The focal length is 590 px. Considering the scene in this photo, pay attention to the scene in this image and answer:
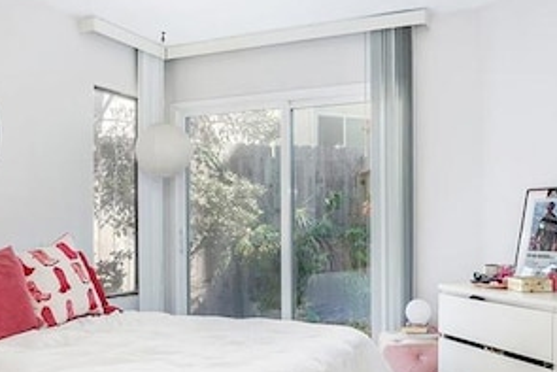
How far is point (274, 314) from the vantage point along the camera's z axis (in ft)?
14.2

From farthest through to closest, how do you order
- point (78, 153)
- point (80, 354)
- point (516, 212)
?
point (78, 153)
point (516, 212)
point (80, 354)

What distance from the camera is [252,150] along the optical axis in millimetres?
4514

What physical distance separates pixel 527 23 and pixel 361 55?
3.65 feet

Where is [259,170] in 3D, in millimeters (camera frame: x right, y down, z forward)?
(-132, -104, 4470)

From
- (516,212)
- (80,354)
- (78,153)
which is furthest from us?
(78,153)

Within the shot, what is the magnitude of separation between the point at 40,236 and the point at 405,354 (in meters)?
2.29

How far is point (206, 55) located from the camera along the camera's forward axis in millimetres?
4662

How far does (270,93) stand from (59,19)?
1448 millimetres

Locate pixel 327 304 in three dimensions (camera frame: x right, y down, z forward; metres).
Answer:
(0.36, 0.85, 4.15)

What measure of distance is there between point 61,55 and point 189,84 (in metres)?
1.04

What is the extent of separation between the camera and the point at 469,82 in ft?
12.2

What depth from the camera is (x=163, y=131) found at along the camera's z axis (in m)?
4.11

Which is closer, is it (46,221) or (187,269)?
(46,221)

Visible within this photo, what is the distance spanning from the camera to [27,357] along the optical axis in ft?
7.10

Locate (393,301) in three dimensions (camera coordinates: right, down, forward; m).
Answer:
(0.75, 0.74, 3.72)

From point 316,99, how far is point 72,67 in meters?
1.63

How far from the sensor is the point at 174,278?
4.61 m

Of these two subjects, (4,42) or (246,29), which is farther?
(246,29)

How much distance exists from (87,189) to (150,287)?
0.87 m

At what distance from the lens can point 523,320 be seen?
99.0 inches

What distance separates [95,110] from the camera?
4192 mm

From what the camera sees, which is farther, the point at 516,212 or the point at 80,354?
the point at 516,212
